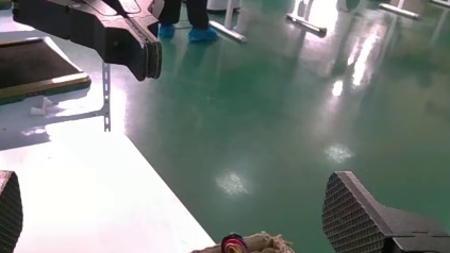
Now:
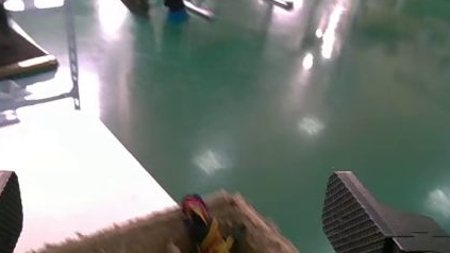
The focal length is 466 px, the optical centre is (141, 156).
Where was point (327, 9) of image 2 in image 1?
[360, 36]
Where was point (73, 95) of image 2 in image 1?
[104, 113]
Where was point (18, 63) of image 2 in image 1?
[52, 79]
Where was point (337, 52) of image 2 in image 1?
[368, 81]
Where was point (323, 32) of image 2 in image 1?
[355, 60]
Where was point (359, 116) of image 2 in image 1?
[390, 148]
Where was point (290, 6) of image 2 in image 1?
[323, 33]
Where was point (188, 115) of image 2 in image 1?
[216, 137]
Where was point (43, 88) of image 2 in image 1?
[74, 105]
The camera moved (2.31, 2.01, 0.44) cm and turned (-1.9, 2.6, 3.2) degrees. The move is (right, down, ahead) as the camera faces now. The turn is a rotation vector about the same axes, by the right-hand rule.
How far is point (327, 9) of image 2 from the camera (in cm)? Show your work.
In image 1: (360, 36)
Lens distortion: small
Without the rotation = (360, 36) rotated by (1.9, -2.6, -3.2) degrees = (329, 11)
Parallax in x = 329 - 327 = 2 px, too small to triangulate
Depth ≈ 358.0 cm
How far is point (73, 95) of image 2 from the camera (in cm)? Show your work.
In image 1: (104, 113)
Lens distortion: small
Without the rotation = (104, 113) rotated by (1.9, -2.6, -3.2) degrees = (80, 100)
Parallax in x = 80 - 73 = 7 px, too small to triangulate
Depth ≈ 186.4 cm
